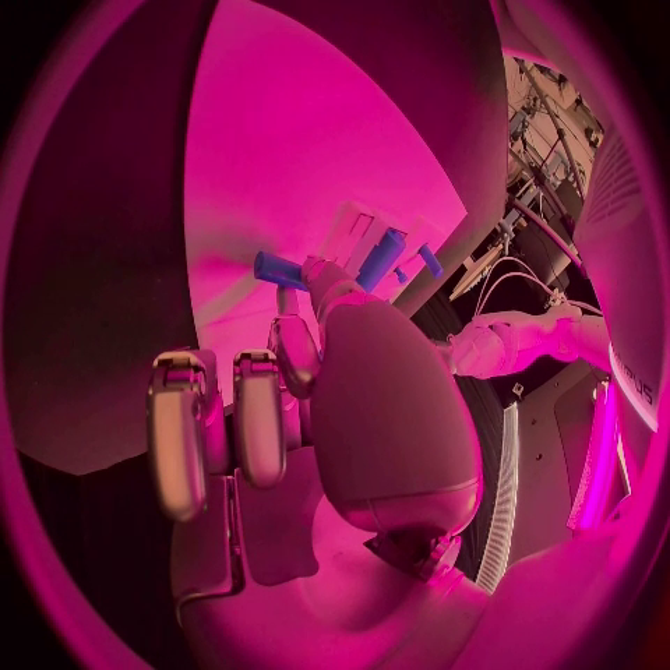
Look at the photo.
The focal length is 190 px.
Measured from the camera, the spot at pixel (228,298) is 14 centimeters away.
The 3D distance between the spot at pixel (412,150) and the spot at pixel (187,304) comes to 20 centimeters.
Seen from the camera, the spot at pixel (471,402) lies at a depth of 156 centimeters.
From the lens, the spot at pixel (412,150) is about 12 centimeters away.
